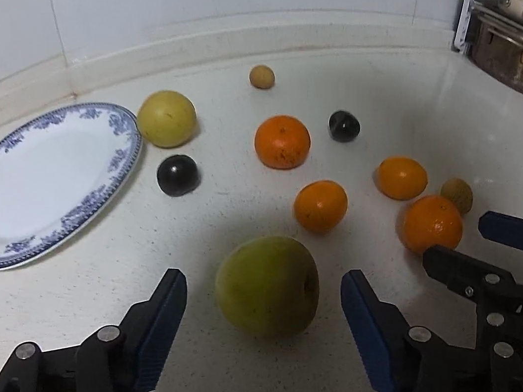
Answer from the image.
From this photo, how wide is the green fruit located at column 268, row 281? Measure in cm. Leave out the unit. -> 4.5
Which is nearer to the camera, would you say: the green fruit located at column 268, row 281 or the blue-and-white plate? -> green fruit
